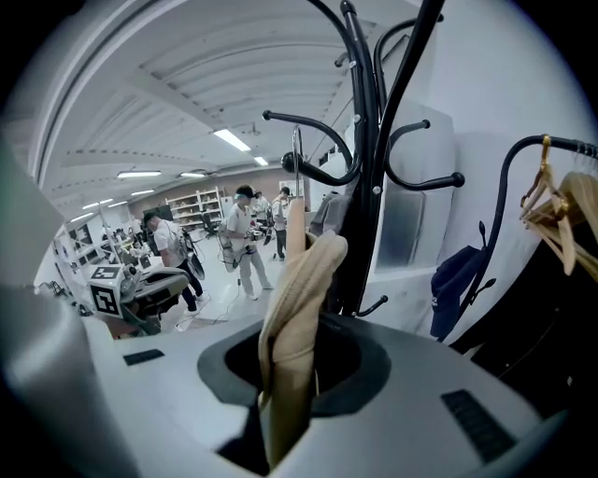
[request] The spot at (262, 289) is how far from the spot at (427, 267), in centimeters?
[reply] 231.8
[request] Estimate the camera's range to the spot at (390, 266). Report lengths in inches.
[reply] 20.5
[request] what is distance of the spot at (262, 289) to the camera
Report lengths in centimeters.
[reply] 232.9
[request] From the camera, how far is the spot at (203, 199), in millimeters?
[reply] 4609
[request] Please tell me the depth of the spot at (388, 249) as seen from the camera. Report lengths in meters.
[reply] 0.493
